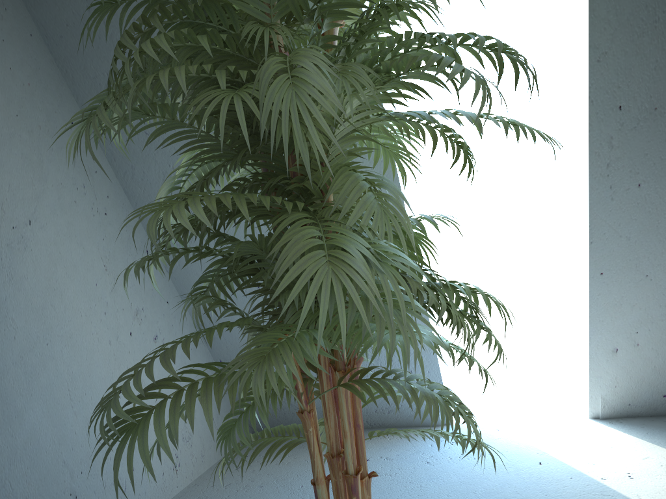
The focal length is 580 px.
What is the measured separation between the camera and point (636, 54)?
5.86 ft

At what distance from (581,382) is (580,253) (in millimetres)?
833

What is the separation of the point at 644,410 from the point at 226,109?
2672 mm

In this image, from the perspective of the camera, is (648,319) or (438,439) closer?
(438,439)

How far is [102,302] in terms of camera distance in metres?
2.16

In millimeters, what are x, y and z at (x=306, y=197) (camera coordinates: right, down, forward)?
(-54, -106, 1164)

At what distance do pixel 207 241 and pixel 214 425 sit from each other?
75.2 inches

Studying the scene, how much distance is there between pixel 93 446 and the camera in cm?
202

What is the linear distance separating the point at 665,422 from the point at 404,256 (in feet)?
7.89

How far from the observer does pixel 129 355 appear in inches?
89.5

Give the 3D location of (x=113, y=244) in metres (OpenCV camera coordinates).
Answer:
(-0.86, -0.02, 2.26)

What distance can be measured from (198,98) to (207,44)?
4.9 inches

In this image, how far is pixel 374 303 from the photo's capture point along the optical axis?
0.74m

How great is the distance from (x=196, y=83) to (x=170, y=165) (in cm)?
109

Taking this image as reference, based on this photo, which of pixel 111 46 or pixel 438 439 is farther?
pixel 111 46

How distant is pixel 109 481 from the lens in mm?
2077

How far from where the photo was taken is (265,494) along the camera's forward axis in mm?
2353

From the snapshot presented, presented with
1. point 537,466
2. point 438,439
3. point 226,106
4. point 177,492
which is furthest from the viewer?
point 177,492

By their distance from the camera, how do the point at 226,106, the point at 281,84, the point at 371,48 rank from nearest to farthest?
the point at 281,84 < the point at 226,106 < the point at 371,48

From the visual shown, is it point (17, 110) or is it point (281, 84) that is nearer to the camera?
point (281, 84)

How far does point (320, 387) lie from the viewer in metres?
1.21

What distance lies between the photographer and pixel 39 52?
6.55ft

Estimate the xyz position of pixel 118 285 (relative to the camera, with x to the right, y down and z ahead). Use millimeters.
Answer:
(-842, 141, 2260)
